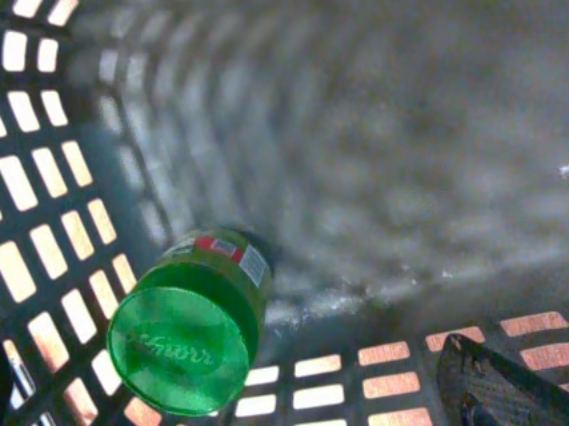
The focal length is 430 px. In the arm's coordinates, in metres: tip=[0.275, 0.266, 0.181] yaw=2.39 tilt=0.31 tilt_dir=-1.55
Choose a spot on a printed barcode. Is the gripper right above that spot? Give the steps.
Printed barcode: at (251, 265)
Spot straight below the gripper: (287, 205)
Offset right in the picture ~ -0.014 m
Offset up in the picture ~ -0.026 m
Picture right, in the arm's axes = (cos(yaw), sin(yaw)) = (cos(2.39), sin(2.39)) = (-0.731, 0.683)
Picture up, in the arm's axes = (-sin(yaw), cos(yaw)) = (-0.683, -0.731)
Move = offset right * picture right + offset up * picture up = -0.014 * (-0.731, 0.683) + (-0.026) * (-0.683, -0.731) = (0.028, 0.009) m
Target = tip + move = (0.275, 0.266) + (0.028, 0.009) = (0.303, 0.275) m
Length of the move = sqrt(0.028**2 + 0.009**2) = 0.029 m
Lined up (within 0.02 m)? 0.029 >= 0.02, so no
